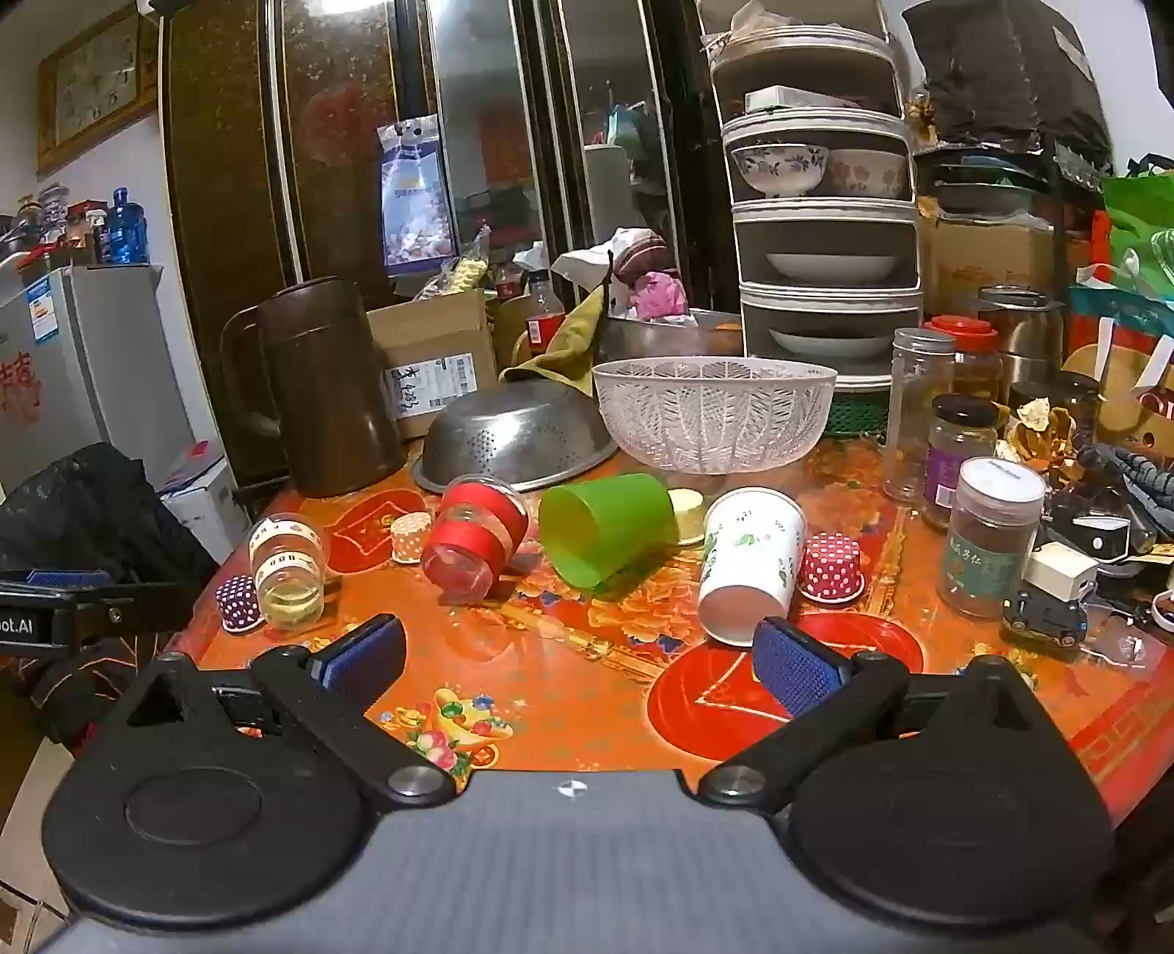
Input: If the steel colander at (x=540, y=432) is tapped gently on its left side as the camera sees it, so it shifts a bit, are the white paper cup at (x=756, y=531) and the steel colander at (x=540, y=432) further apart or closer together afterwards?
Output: closer together
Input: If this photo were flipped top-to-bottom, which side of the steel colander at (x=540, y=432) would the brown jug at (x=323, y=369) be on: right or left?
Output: left
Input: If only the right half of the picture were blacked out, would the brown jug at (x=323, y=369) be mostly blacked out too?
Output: no
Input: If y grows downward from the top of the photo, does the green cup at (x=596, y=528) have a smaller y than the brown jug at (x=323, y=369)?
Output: no
